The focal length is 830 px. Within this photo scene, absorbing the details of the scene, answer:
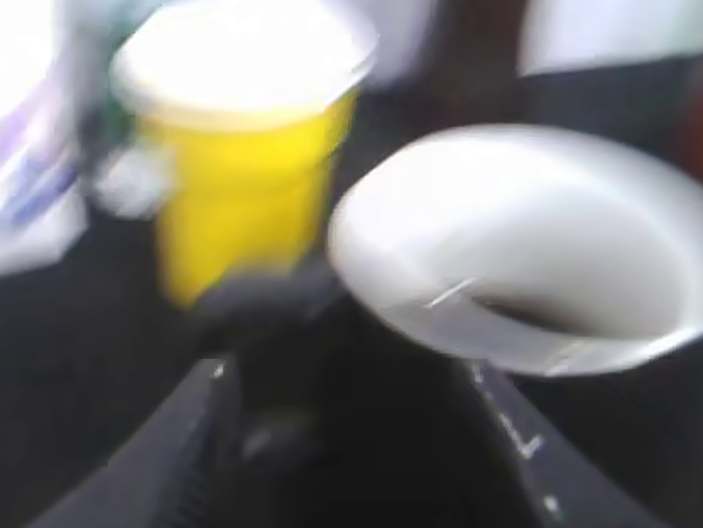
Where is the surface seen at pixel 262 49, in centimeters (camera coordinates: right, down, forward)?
(-3.0, -7.3, 27.9)

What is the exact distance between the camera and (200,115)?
23.6 centimetres

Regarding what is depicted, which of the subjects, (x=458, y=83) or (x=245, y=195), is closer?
(x=245, y=195)

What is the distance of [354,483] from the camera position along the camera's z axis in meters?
0.23

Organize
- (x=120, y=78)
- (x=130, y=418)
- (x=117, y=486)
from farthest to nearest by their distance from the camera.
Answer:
(x=120, y=78) → (x=130, y=418) → (x=117, y=486)

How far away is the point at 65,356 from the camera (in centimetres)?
25.8

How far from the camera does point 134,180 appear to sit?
325mm

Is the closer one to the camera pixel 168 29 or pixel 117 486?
pixel 117 486

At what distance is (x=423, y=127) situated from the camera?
381 millimetres

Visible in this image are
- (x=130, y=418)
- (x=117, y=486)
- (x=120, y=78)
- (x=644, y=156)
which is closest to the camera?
(x=117, y=486)

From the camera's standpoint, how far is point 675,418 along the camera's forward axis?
0.26 m

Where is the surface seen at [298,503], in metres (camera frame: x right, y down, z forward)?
(-0.014, 0.061, 0.219)

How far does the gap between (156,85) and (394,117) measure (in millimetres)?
179

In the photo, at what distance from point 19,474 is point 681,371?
20.0cm

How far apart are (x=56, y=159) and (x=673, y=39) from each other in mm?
391

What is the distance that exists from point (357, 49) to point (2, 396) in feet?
0.49

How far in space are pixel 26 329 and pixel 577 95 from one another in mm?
311

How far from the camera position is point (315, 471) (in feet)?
0.75

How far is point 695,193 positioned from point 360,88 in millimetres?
164

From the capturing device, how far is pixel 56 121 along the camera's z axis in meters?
0.28

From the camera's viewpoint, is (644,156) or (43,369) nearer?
(43,369)

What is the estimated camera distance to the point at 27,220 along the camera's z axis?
0.29m

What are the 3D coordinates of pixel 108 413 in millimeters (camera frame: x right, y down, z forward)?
(-69, 43, 241)
